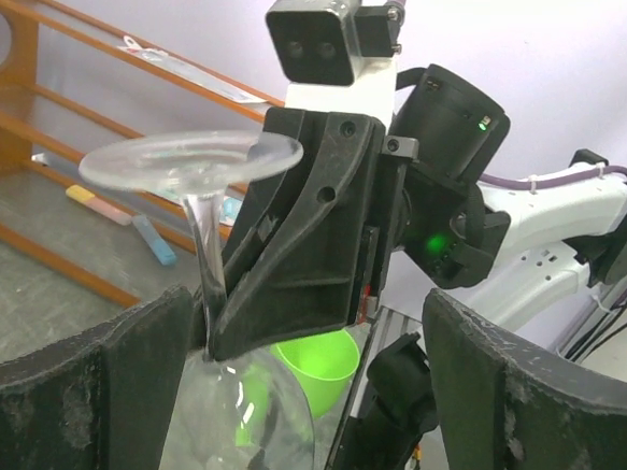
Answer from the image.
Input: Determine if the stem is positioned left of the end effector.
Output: Yep.
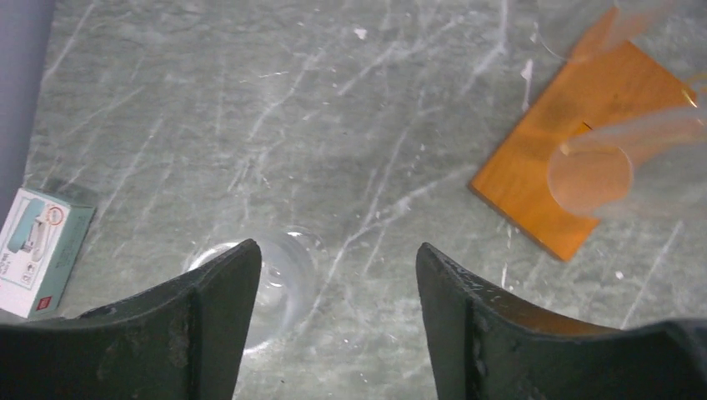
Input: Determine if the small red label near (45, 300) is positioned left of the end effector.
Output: Yep.
